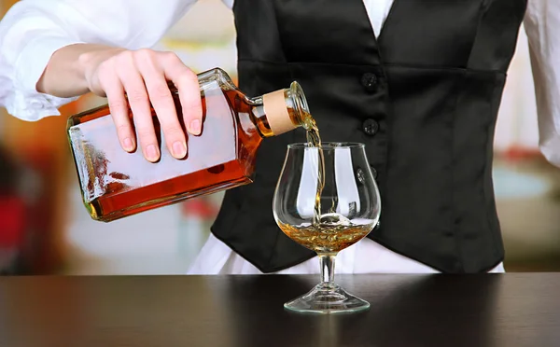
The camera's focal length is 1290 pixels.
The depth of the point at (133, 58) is 114.2 centimetres.
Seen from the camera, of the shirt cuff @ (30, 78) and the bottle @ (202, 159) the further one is the shirt cuff.
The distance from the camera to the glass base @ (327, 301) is 110.5 centimetres.
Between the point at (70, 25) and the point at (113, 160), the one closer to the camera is the point at (113, 160).
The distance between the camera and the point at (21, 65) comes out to 134.6 centimetres.
